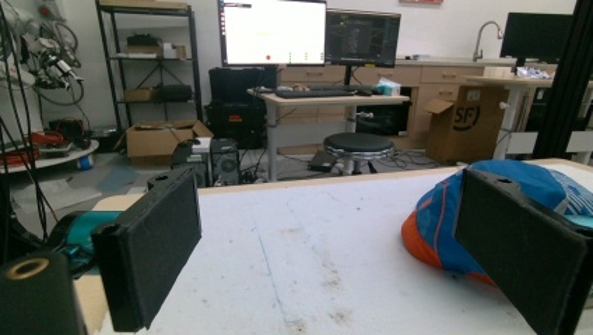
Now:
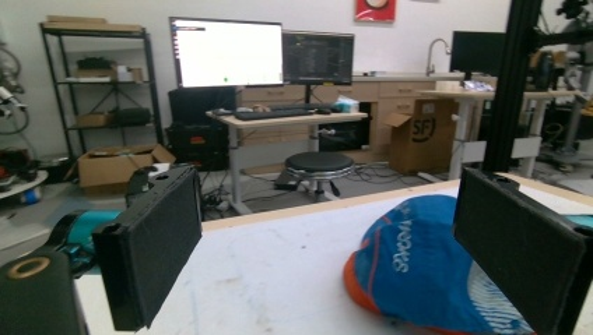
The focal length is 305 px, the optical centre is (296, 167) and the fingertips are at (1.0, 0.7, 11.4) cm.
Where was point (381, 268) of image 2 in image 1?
[447, 221]
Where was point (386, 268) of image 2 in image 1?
[453, 221]
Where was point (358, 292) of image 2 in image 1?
[420, 245]
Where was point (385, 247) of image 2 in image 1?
[452, 202]
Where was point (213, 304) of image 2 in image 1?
[280, 248]
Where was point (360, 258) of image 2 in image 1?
[423, 214]
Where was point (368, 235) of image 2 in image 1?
[429, 195]
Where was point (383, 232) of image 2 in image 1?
[450, 189]
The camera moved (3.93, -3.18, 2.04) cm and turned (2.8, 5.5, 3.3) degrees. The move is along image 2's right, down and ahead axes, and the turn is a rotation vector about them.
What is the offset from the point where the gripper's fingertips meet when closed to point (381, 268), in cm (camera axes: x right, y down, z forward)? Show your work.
In image 1: (447, 221)
Lens distortion: small
Without the rotation = (447, 221) rotated by (-2.8, -5.5, -3.3) degrees = (416, 226)
Parallax in y = 226 - 268 = -42 px
Pixels from centre = 226 - 167 = 59 px
Depth = (focal length * move down - pixels from centre * move ahead) / parallax = (305 * (-3.18) - 59 * 2.04) / (-42) = (-969.9 - 120.36) / (-42) = -1090.26 / (-42) = 26.0 cm
Right of the camera = (x - centre x) * depth / focal length = (381 - 296) * 26.0 / 305 = 7.2 cm
Down from the camera = (y - centre y) * depth / focal length = (268 - 167) * 26.0 / 305 = 8.6 cm
From the fingertips = (right, down, depth) - fingertips = (7.2, 8.6, 26.0) - (1.0, 0.7, 11.4) = (6.2, 7.9, 14.6) cm
Between the fingers? no
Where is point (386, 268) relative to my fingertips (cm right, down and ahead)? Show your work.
In image 1: (453, 221)
Lens distortion: small
Without the rotation = (453, 221) rotated by (-2.8, -5.5, -3.3) degrees = (422, 226)
Parallax in y = 226 - 268 = -42 px
Pixels from centre = 226 - 167 = 59 px
Depth = (focal length * move down - pixels from centre * move ahead) / parallax = (305 * (-3.18) - 59 * 2.04) / (-42) = (-969.9 - 120.36) / (-42) = -1090.26 / (-42) = 26.0 cm
Right of the camera = (x - centre x) * depth / focal length = (386 - 296) * 26.0 / 305 = 7.7 cm
Down from the camera = (y - centre y) * depth / focal length = (268 - 167) * 26.0 / 305 = 8.6 cm
From the fingertips = (right, down, depth) - fingertips = (7.7, 8.6, 26.0) - (1.0, 0.7, 11.4) = (6.7, 7.9, 14.6) cm
Between the fingers? no
